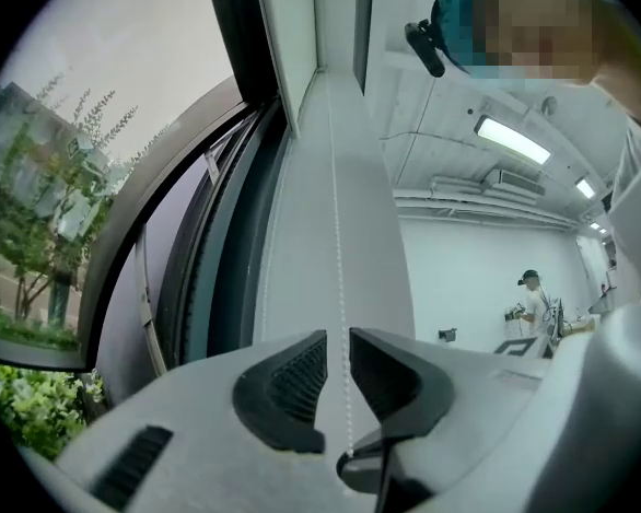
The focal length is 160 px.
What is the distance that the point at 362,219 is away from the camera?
0.265 meters

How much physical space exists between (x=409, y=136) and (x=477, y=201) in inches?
45.84

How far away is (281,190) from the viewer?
0.985ft

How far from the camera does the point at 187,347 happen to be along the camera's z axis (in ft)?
0.470

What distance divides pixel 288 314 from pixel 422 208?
2.109m

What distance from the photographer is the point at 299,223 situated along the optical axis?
0.272 metres

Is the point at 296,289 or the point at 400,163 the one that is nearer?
the point at 296,289

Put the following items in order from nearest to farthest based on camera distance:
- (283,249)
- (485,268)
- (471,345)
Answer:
(283,249), (471,345), (485,268)

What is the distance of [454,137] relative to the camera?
1.100 meters

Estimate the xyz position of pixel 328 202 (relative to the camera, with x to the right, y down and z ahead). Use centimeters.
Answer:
(1.4, -9.5, 28.3)

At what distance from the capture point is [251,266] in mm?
220

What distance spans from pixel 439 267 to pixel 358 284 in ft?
6.344

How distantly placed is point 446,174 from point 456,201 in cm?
34.8

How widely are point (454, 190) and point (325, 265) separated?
2.083 m

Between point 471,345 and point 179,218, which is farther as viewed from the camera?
point 471,345

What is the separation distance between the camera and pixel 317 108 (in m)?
0.426

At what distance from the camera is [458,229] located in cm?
176.4

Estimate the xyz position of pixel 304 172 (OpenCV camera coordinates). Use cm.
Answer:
(-3.4, -17.2, 31.5)

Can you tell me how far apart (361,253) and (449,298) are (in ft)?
6.306

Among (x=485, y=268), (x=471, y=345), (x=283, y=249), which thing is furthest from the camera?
(x=485, y=268)

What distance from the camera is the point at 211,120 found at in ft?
0.896

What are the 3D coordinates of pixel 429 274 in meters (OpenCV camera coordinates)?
(1.220, 0.203, 1.634)

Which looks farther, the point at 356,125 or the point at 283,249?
the point at 356,125
